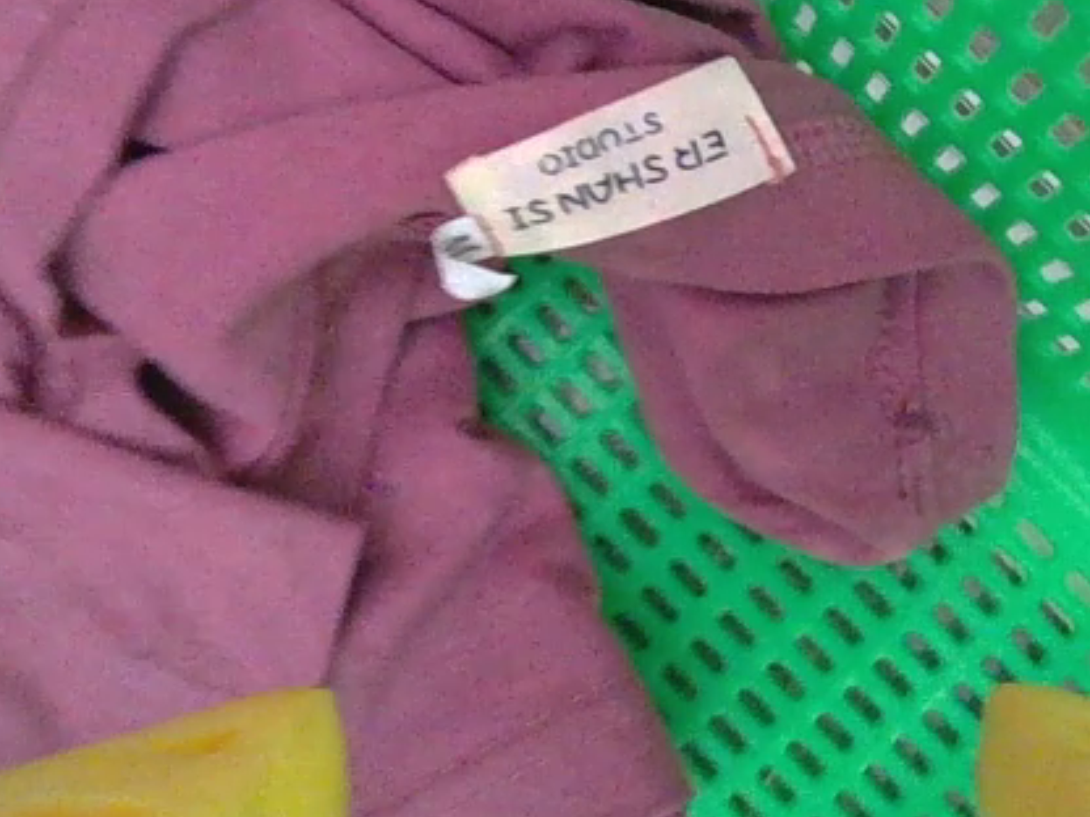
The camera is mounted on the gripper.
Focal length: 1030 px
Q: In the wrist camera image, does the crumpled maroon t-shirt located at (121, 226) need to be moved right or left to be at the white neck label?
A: right
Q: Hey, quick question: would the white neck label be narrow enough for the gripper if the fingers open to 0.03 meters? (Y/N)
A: Y
